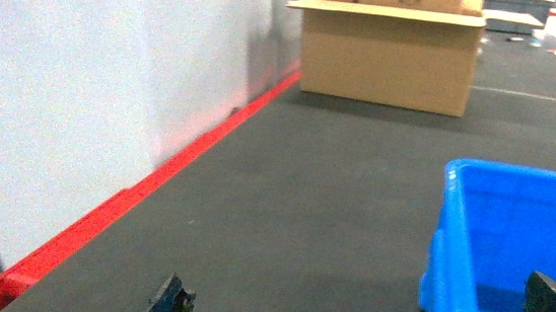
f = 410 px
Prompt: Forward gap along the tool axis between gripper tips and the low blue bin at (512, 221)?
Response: 29.0 centimeters

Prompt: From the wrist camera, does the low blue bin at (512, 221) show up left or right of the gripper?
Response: right

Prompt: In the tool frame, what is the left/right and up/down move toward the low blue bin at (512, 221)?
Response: right: 20.0 centimeters, then down: 17.7 centimeters

